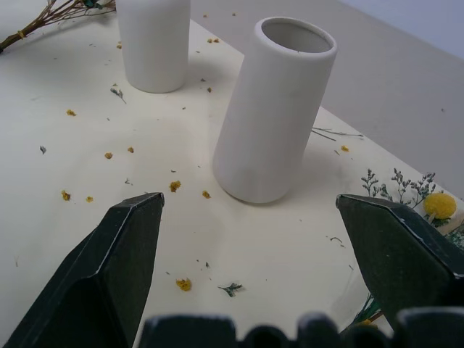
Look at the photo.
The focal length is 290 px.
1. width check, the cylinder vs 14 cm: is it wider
no
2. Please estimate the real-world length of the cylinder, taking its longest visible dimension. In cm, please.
14.7 cm
